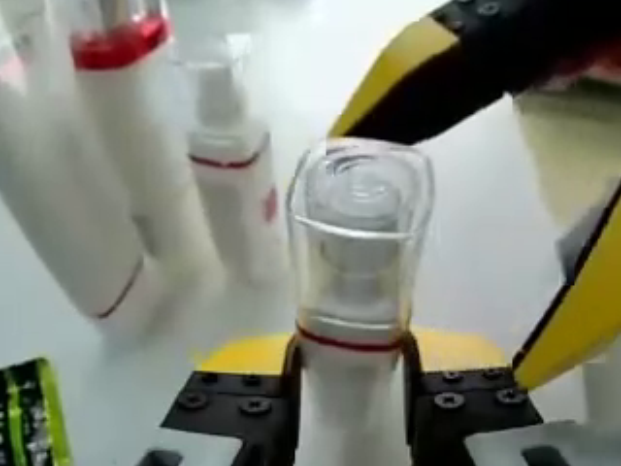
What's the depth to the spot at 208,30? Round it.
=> 0.49 m
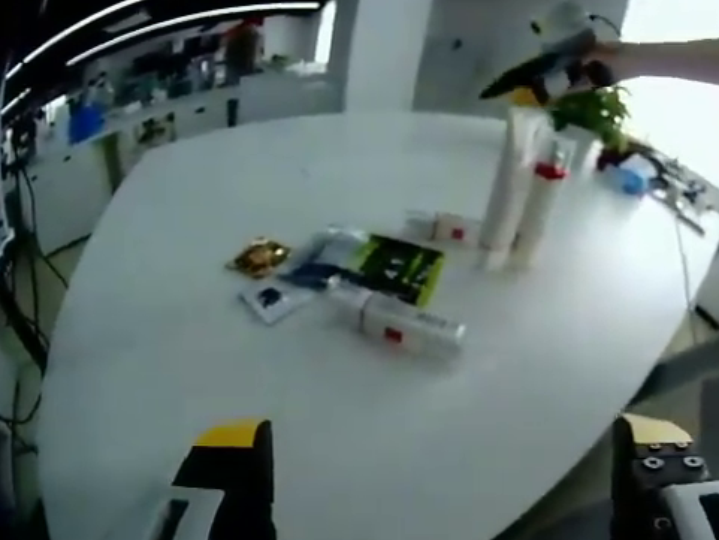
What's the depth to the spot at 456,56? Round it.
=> 2.55 m
